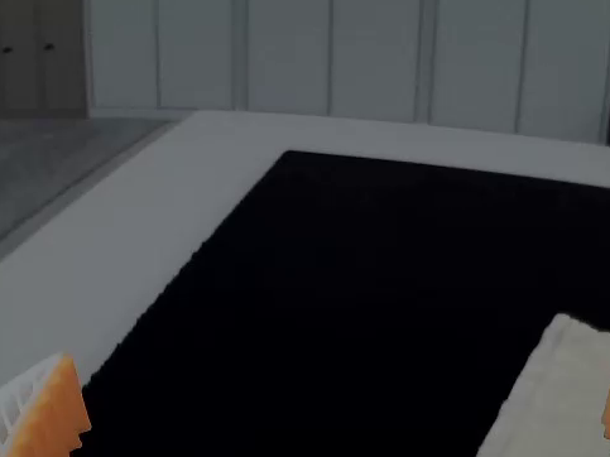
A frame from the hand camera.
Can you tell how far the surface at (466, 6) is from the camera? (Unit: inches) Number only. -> 125.2
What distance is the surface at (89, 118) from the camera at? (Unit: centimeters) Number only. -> 389.2
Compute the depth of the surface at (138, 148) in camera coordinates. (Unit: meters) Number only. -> 3.326
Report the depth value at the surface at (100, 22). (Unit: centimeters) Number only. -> 363.0
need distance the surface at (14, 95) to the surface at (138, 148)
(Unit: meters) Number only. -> 1.286
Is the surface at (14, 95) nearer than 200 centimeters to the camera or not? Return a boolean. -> false
